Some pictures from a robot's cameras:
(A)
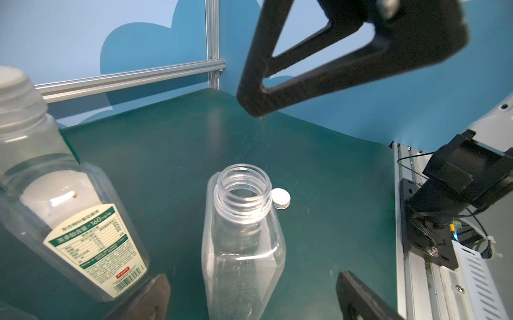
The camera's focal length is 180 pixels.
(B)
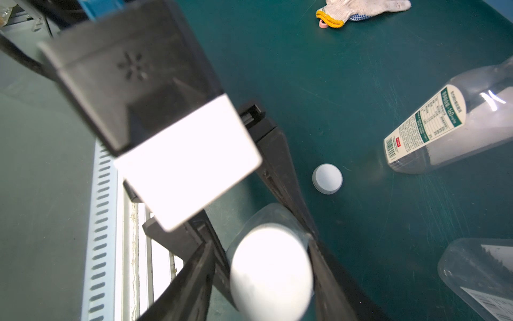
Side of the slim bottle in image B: right.
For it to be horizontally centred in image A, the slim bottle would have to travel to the right.
